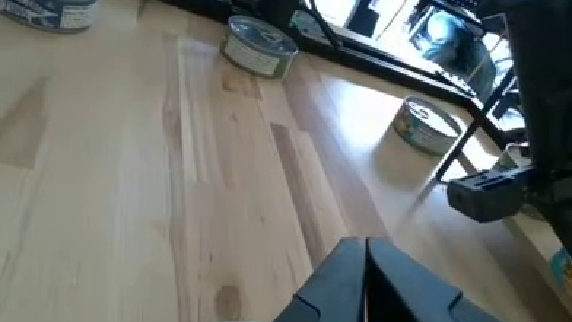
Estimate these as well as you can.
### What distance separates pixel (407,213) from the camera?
Pixel (407,213) has a depth from the camera of 44.6 centimetres.

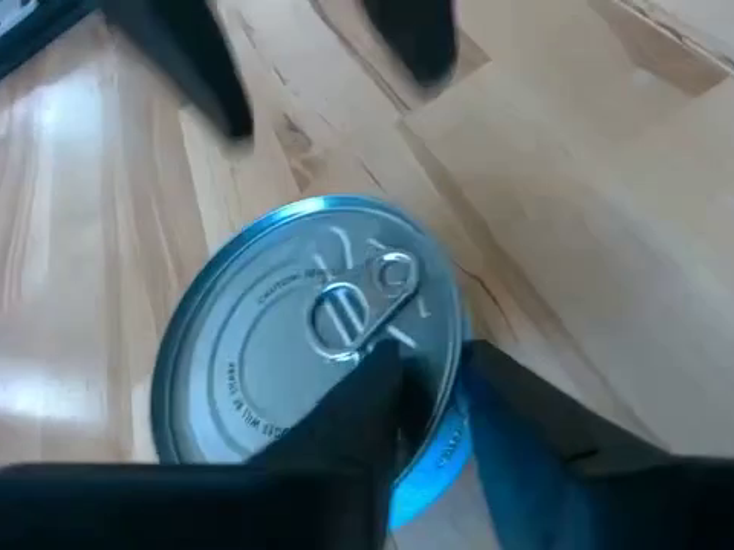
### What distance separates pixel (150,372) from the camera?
Pixel (150,372) has a depth from the camera of 16.5 centimetres.

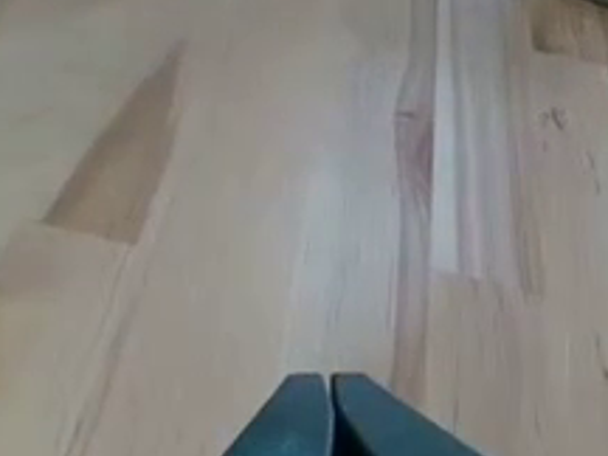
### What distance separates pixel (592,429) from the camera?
Pixel (592,429) has a depth from the camera of 26.9 centimetres.

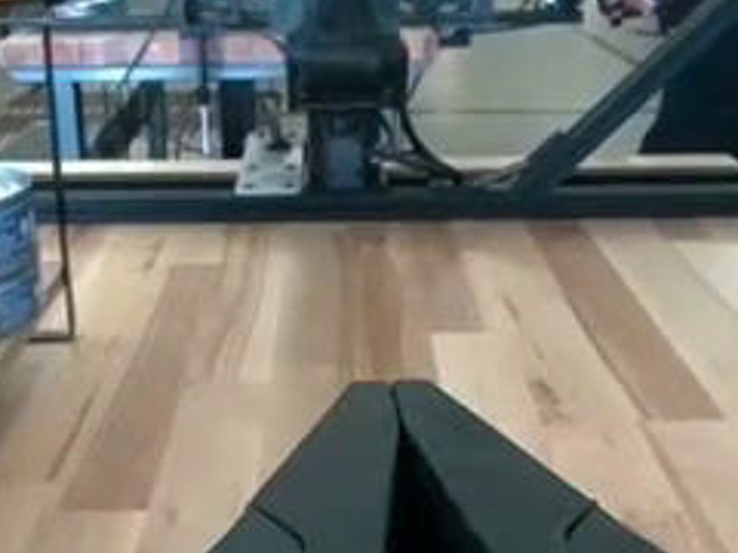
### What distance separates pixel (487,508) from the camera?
Pixel (487,508) has a depth from the camera of 7.5 centimetres.

